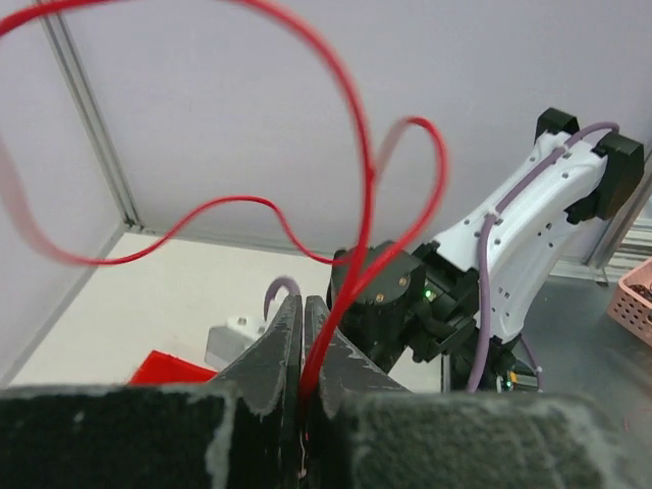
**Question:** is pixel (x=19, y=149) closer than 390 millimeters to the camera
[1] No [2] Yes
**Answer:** [1]

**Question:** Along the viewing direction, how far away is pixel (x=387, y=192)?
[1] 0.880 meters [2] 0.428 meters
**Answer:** [1]

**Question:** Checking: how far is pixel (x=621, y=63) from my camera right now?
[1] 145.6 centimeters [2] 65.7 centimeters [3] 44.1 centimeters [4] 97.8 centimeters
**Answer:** [2]

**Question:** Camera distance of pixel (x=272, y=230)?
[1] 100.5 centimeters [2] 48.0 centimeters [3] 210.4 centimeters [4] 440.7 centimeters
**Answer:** [1]

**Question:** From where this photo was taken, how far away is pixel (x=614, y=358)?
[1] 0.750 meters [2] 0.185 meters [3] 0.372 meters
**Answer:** [1]

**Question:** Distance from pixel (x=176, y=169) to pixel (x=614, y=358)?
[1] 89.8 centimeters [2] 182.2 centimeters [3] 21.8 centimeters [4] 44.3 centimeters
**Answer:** [1]

